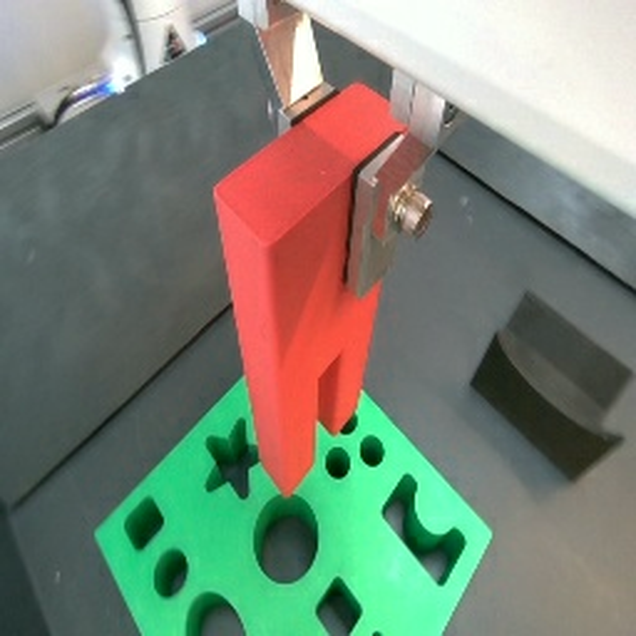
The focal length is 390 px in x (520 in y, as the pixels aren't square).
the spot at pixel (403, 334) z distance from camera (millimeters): 455
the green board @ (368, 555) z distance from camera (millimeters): 302
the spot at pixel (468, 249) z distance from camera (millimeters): 514
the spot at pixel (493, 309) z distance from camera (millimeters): 470
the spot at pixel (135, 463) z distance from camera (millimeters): 386
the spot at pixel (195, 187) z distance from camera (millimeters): 397
